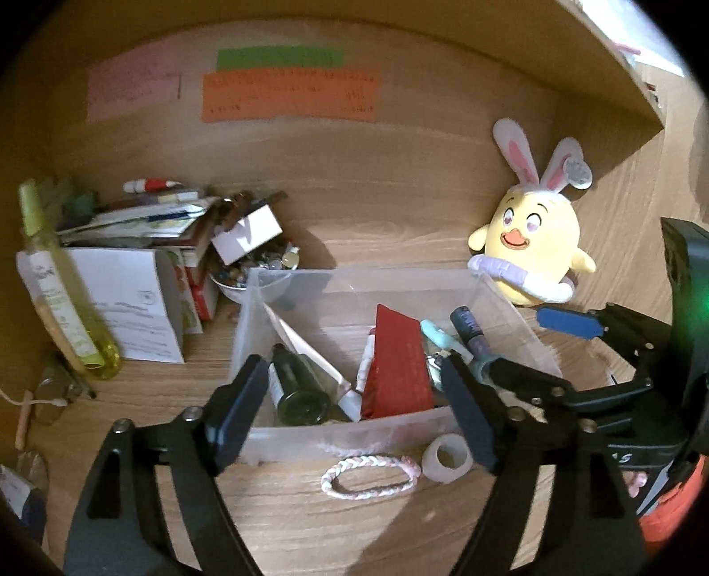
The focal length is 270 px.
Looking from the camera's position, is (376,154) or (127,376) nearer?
(127,376)

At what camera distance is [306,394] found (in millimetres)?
181

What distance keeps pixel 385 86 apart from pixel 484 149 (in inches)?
7.04

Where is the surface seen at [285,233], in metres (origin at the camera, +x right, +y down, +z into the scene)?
(-0.094, -0.073, 0.356)

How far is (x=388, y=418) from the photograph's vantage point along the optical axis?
148 millimetres

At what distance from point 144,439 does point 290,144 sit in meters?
0.317

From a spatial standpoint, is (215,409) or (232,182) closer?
(215,409)

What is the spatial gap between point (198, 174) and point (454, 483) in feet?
1.375

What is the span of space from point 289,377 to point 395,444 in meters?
0.097

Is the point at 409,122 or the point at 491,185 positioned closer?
the point at 409,122

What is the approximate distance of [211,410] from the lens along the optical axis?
0.238ft

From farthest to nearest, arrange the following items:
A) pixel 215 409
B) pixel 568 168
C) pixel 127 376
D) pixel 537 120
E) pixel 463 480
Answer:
pixel 537 120 → pixel 568 168 → pixel 127 376 → pixel 463 480 → pixel 215 409

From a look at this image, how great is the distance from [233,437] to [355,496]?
0.148 m

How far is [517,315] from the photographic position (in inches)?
9.39

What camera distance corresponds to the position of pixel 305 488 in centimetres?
16.5

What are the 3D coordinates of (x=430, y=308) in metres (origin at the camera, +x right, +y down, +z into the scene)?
(0.091, 0.025, 0.321)

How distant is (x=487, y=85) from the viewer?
0.901 feet

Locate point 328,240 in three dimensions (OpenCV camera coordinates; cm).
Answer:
(-3.7, -6.6, 37.8)

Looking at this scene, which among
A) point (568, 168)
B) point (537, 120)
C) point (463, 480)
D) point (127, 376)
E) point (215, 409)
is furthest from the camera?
point (537, 120)

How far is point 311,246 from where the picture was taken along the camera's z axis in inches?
14.85

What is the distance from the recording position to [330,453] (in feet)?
0.578

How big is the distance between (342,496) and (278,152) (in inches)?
13.87

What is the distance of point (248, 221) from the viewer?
10.35 inches
